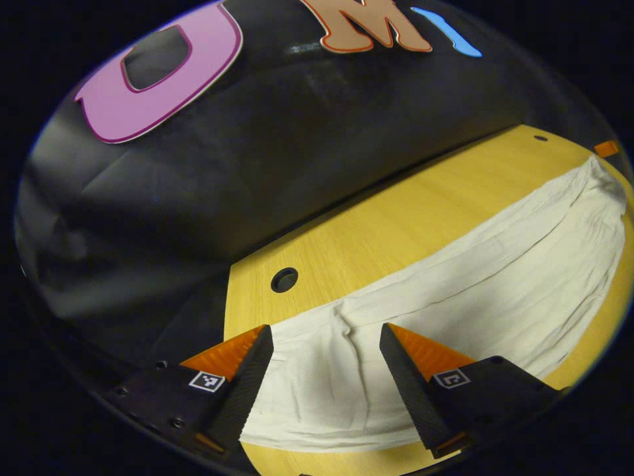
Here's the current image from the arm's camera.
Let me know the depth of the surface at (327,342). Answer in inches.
8.4 inches
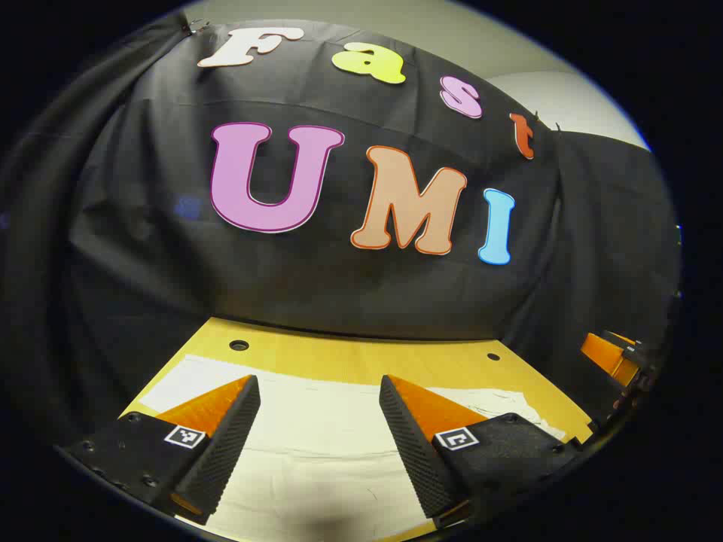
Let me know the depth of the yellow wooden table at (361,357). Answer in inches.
22.8 inches
